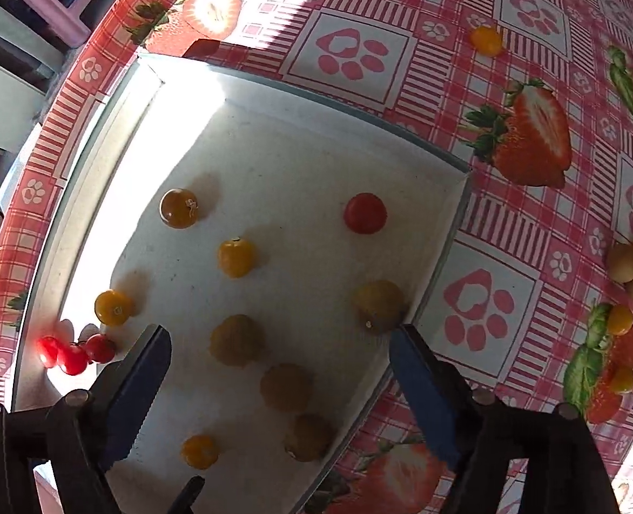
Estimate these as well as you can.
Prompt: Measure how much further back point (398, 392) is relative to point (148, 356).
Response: 8.6 cm.

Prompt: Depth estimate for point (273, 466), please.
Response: 17.3 cm.

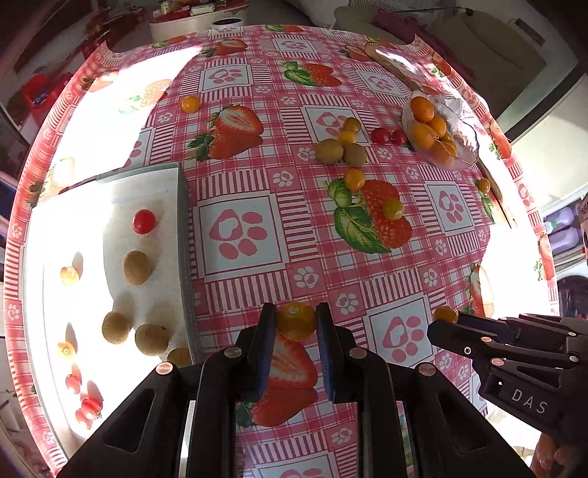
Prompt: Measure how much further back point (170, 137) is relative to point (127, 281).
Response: 4.8 cm.

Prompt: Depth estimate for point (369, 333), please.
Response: 18.0 cm.

